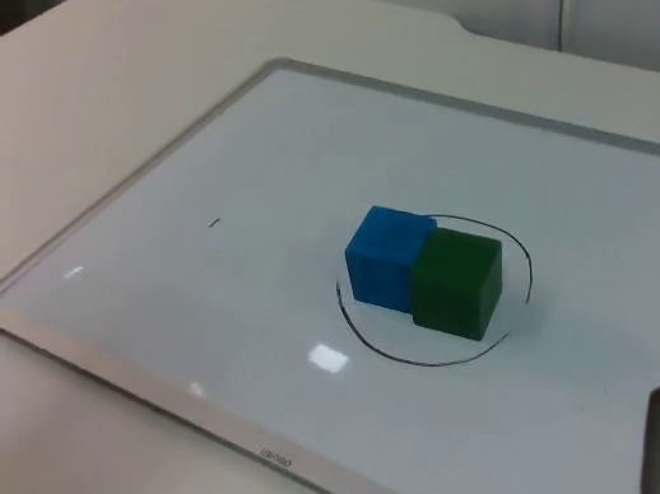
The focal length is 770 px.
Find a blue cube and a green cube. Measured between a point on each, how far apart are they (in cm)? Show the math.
Blue cube: at (386, 259), depth ≈ 50.2 cm
Green cube: at (455, 282), depth ≈ 48.1 cm
Gap across the image ≈ 4.5 cm
Depth gap = 50.2 - 48.1 = 2.1 cm
Straight-line distance = sqrt(gap across the image^2 + depth gap^2) = sqrt(4.5^2 + 2.1^2) = 5.0 cm
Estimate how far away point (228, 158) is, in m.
0.693
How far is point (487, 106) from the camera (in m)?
0.718
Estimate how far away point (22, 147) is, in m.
0.740
